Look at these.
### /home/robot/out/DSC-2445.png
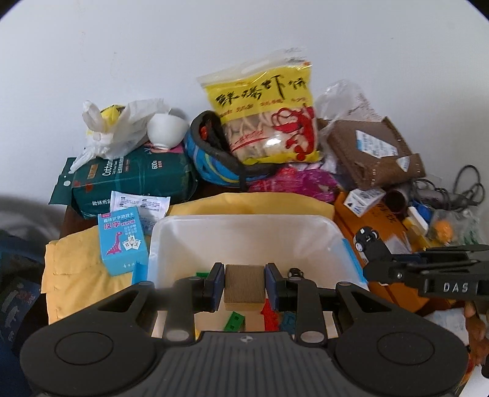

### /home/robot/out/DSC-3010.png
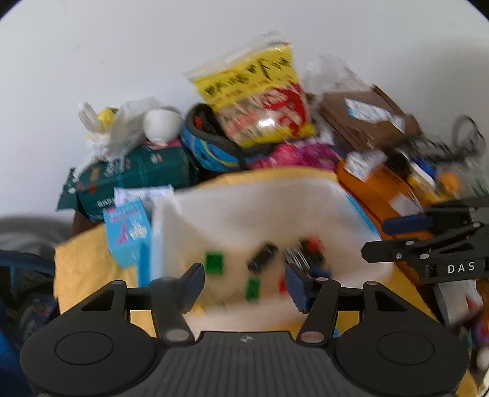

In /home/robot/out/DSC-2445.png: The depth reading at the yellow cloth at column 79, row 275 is 0.312 meters.
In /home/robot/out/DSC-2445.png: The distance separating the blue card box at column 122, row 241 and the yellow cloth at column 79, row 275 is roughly 0.107 meters.
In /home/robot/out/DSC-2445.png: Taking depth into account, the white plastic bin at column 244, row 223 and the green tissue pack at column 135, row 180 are 0.258 meters apart.
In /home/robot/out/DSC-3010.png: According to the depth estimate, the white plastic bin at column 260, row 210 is 0.359 meters from the camera.
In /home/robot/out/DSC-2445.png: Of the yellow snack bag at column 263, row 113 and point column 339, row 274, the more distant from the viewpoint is the yellow snack bag at column 263, row 113.
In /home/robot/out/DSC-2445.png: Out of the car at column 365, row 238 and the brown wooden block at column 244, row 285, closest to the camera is the brown wooden block.
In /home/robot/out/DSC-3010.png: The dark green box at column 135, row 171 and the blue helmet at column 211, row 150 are 0.173 meters apart.
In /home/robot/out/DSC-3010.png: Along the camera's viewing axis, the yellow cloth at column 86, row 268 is 0.324 meters out.
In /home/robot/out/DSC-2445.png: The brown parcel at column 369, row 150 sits 0.477 meters from the camera.
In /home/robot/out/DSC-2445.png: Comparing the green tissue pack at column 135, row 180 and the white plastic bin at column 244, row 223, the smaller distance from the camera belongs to the white plastic bin.
